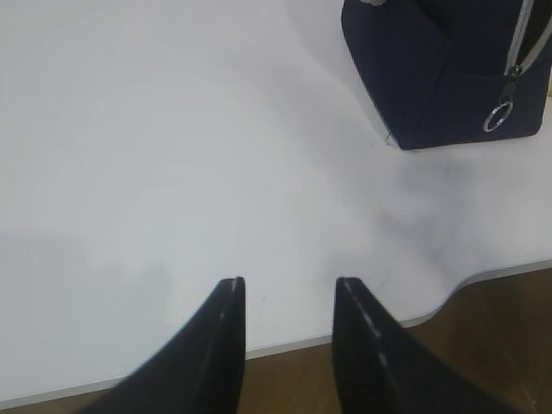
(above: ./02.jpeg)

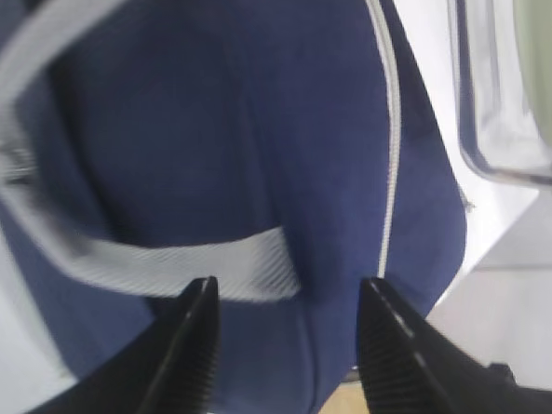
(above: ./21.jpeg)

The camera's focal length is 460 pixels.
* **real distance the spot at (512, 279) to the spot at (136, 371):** 1.047m.
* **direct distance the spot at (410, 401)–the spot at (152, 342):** 0.047m.
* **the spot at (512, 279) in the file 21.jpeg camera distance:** 0.976m.
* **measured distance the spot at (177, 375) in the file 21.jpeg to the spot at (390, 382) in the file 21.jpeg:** 0.042m.
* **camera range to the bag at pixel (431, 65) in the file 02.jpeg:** 0.381m.
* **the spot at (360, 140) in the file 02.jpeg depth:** 0.473m.
